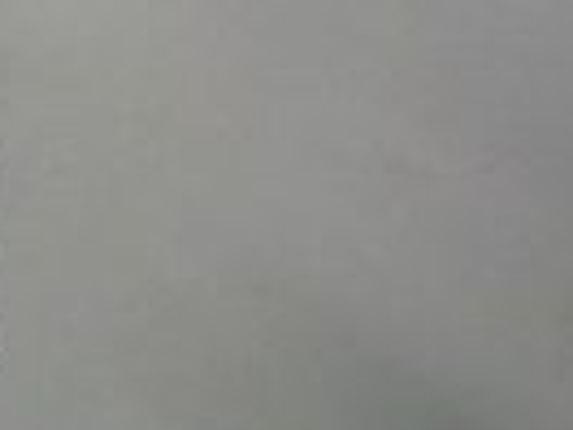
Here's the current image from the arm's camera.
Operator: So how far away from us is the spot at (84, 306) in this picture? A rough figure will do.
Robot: 9 in.
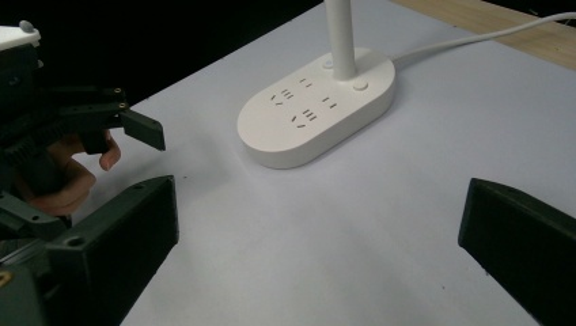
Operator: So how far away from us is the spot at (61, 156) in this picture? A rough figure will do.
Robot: 11 in.
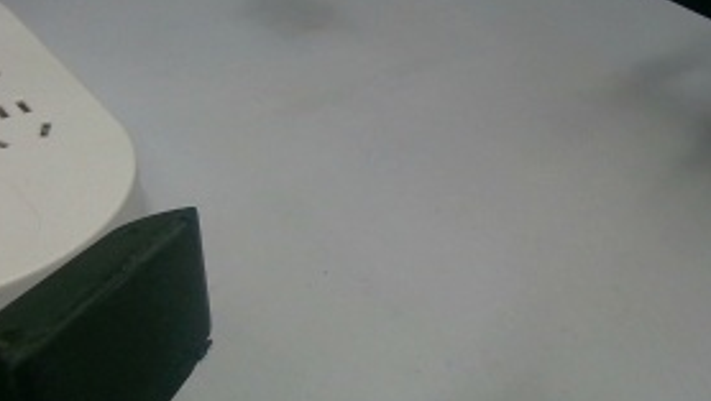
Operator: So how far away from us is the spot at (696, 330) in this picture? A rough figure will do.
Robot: 8 in.
